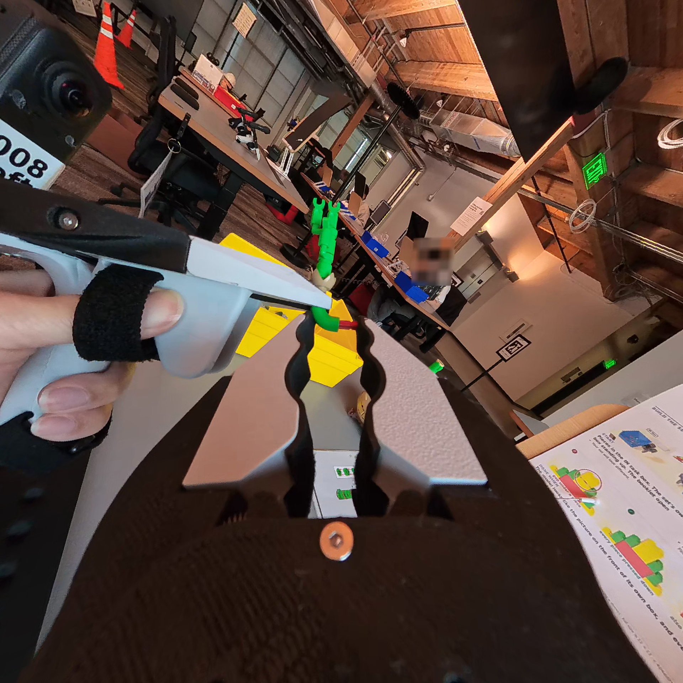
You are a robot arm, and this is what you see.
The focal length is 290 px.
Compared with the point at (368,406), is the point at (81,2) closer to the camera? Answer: no
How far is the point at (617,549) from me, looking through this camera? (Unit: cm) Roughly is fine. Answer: 37 cm
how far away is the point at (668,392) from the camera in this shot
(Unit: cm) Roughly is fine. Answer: 43 cm
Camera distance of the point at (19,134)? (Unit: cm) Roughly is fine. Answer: 13 cm
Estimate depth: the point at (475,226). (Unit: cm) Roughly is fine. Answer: 341 cm
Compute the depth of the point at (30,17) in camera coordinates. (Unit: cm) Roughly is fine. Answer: 11 cm
